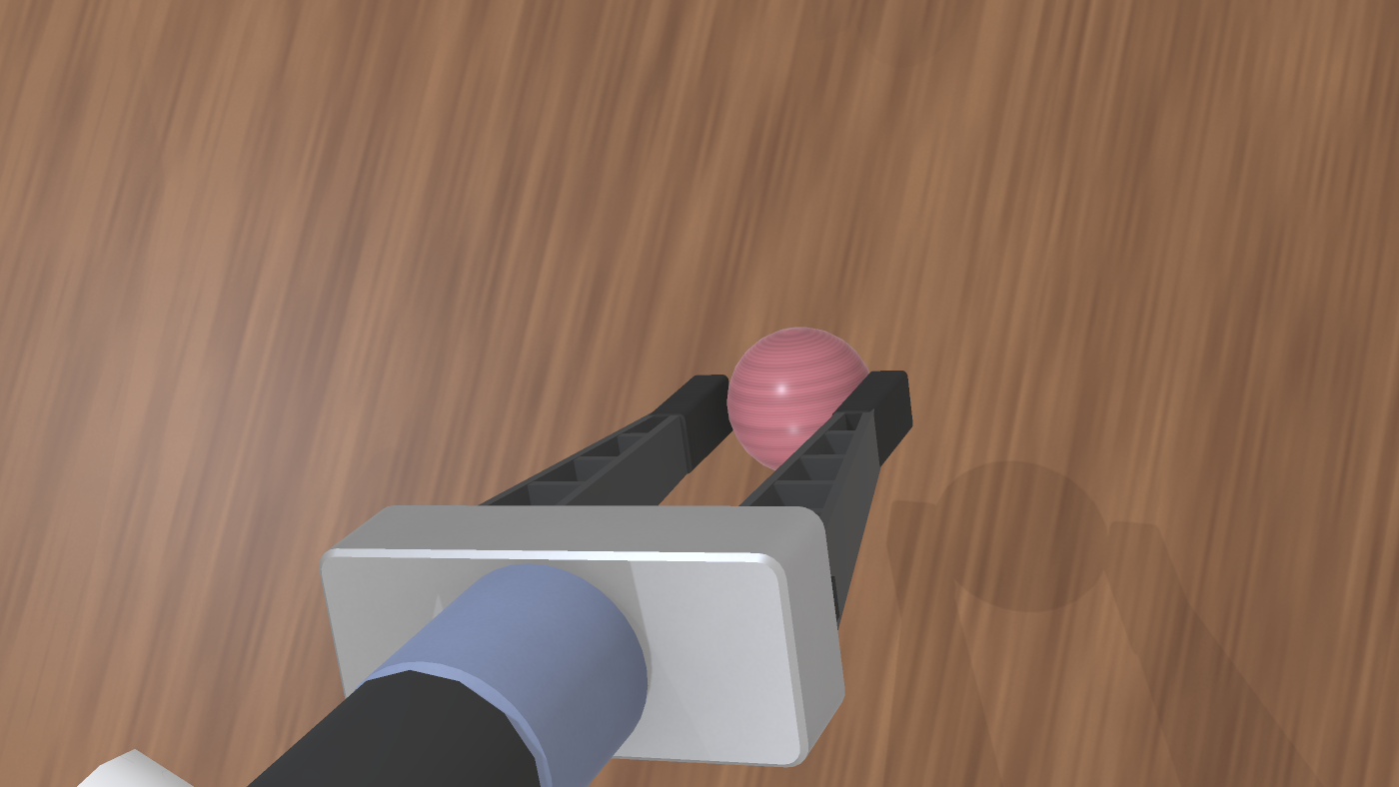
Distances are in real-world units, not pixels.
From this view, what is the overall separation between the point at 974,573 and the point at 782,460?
13.7cm

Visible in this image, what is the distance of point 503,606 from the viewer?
1.188 feet

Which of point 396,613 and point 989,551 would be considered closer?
point 396,613

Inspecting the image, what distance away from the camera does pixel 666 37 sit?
659 mm

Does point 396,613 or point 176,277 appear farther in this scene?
point 176,277

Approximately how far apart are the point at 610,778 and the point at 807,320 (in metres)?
0.15

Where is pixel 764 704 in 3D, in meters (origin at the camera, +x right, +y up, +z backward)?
(0.012, -0.056, -0.375)

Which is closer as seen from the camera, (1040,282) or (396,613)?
(396,613)

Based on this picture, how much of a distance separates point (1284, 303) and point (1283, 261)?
0.01m

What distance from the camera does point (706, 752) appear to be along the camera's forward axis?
0.38 meters

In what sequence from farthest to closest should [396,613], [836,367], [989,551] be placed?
[989,551], [836,367], [396,613]

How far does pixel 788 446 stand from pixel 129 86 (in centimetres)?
27.6

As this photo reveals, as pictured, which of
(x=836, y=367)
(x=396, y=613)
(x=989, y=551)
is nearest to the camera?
(x=396, y=613)

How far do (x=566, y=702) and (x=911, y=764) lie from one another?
287 mm

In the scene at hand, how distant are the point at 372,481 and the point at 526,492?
0.19 m

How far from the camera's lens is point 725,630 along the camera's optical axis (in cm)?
37.3

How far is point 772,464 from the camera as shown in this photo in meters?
0.52

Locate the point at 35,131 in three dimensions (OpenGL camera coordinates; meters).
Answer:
(-0.210, 0.083, -0.655)

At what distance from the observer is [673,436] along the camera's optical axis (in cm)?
49.5

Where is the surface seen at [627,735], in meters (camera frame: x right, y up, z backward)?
(-0.013, -0.062, -0.377)

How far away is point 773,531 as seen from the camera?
14.81 inches

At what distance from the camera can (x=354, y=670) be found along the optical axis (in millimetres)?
406

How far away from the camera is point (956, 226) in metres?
0.65
